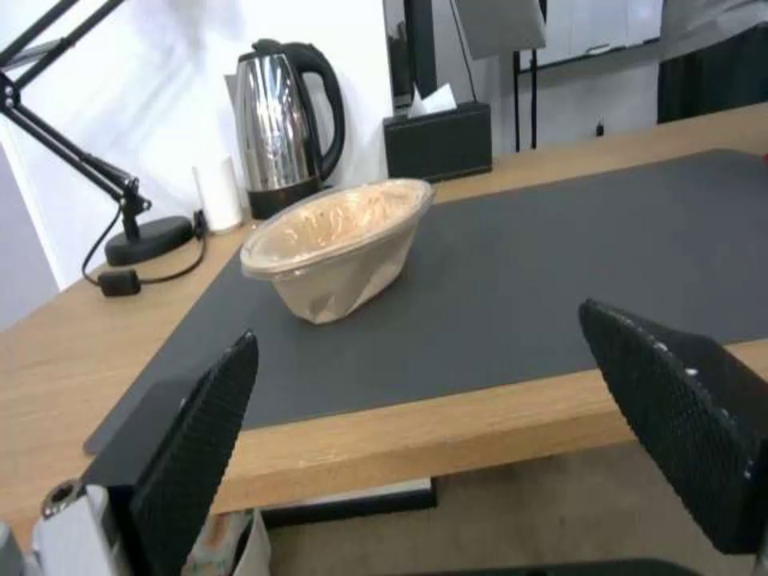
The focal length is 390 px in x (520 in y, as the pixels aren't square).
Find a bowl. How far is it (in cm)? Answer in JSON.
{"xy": [334, 249], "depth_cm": 30.7}
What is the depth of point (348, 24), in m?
0.77
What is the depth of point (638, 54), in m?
2.54
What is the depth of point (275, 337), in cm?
36.5
